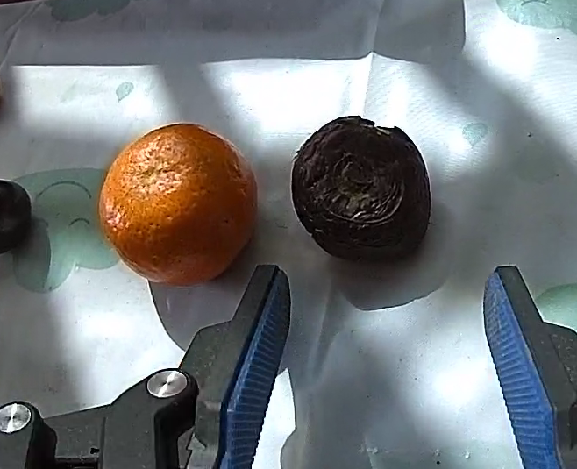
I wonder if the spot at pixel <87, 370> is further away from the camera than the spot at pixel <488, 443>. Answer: Yes.
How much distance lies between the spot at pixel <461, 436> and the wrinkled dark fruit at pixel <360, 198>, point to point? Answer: ~2.4 inches.
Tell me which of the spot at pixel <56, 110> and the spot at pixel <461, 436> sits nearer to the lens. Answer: The spot at pixel <461, 436>.
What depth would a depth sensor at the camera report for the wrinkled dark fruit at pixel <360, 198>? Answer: ~4.9 inches.
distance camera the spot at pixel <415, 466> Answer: ~4.5 inches.
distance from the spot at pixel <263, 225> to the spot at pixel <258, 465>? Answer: ~2.5 inches.
